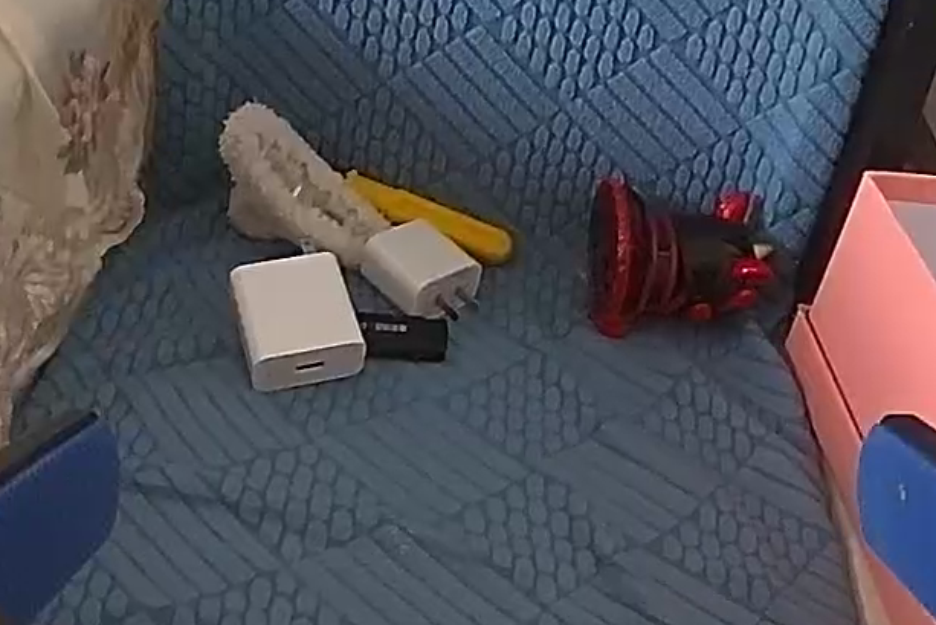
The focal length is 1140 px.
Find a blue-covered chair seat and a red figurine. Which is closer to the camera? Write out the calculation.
Blue-covered chair seat: pixel (461, 495), depth ≈ 47.9 cm
Red figurine: pixel (669, 251), depth ≈ 57.5 cm
Compare the depths: 47.9 < 57.5
Answer: blue-covered chair seat
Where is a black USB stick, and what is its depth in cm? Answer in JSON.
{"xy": [405, 340], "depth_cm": 54.8}
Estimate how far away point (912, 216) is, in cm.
55.7
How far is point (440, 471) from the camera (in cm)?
48.8
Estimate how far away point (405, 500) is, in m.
0.471
